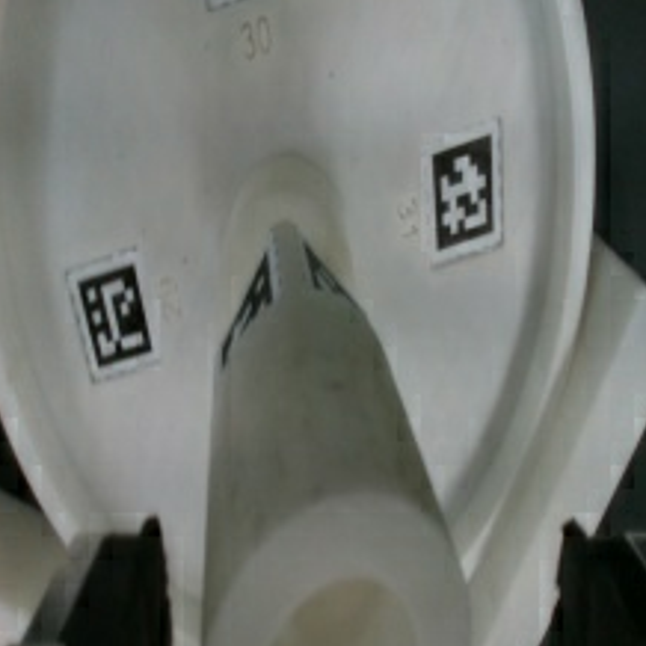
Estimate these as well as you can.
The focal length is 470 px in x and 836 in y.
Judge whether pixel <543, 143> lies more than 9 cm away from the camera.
Yes

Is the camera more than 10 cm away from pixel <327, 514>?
No

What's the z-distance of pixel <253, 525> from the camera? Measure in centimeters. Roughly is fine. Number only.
6

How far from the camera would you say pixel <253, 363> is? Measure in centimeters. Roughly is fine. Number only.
9

